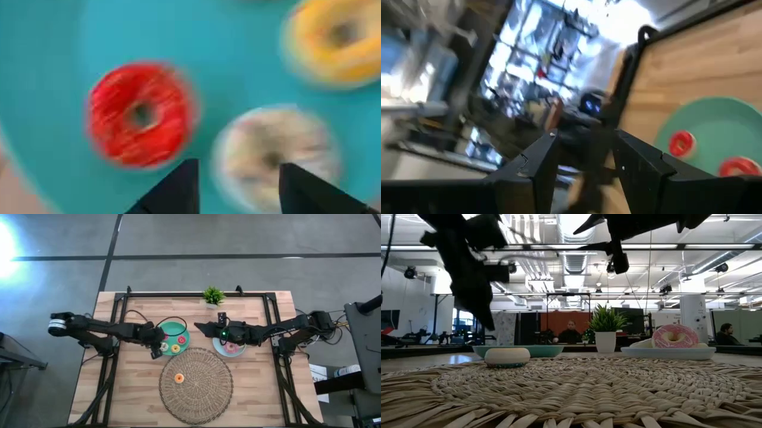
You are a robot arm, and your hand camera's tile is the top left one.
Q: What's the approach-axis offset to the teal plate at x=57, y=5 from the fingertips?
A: The teal plate at x=57, y=5: 0.078 m.
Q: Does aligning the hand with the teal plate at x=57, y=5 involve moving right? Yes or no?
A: No.
